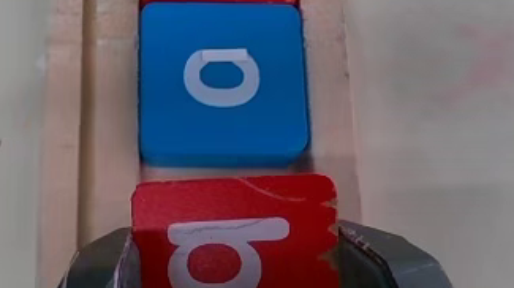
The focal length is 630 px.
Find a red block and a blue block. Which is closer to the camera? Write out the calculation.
Red block: at (238, 249), depth ≈ 9.7 cm
Blue block: at (223, 67), depth ≈ 11.8 cm
Comparison: 9.7 < 11.8
Closer to the camera: red block
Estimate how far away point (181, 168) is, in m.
0.117
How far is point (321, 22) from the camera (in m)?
0.125
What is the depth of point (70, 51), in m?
0.124
